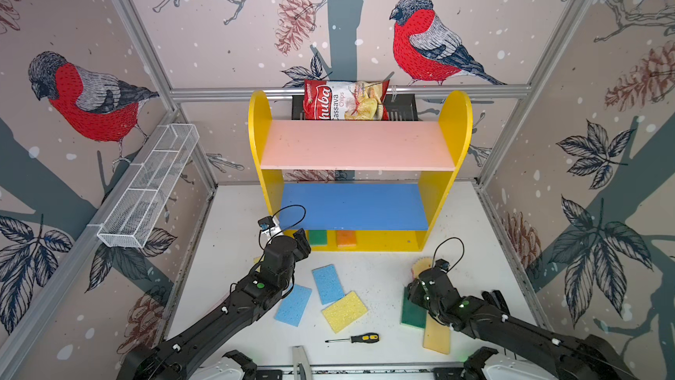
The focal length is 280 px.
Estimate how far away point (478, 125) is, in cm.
107.1
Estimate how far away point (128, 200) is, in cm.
73.0
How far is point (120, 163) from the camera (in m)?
0.765
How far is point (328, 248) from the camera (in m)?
1.003
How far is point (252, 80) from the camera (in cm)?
93.6
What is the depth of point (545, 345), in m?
0.476
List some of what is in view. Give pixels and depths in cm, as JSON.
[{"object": "red cassava chips bag", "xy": [324, 100], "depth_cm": 88.4}, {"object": "grey metal bracket", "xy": [299, 356], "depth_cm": 77.7}, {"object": "black yellow screwdriver", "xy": [367, 337], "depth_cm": 81.0}, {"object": "yellow cellulose sponge", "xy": [345, 310], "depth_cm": 87.0}, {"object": "white wire mesh basket", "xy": [134, 217], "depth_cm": 72.1}]
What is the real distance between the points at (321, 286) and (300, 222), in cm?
39.3
